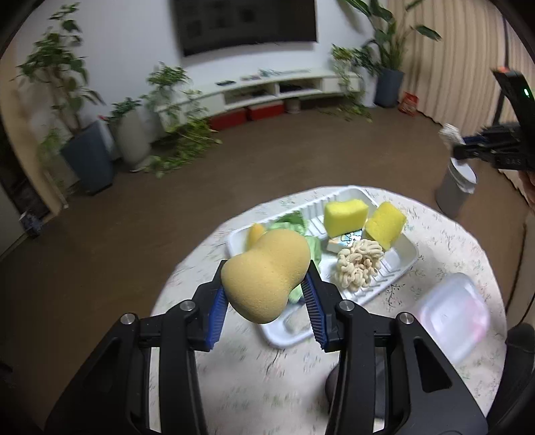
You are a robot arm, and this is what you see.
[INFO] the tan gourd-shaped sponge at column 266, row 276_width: 3 centimeters.
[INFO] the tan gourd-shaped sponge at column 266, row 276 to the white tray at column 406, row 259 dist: 30 centimeters.
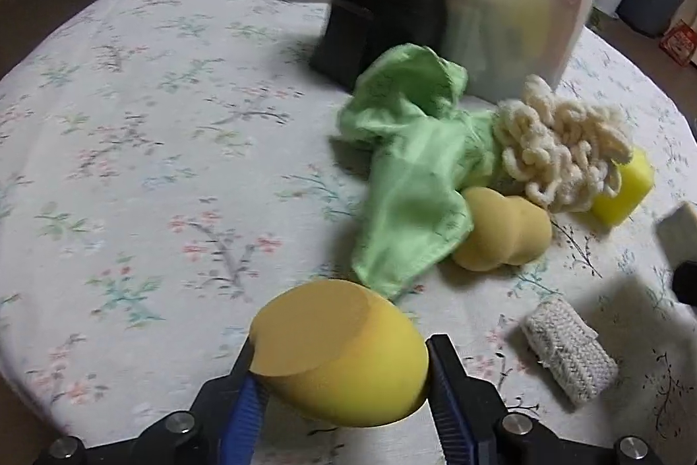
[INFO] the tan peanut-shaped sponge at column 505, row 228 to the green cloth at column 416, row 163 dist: 5 centimeters.
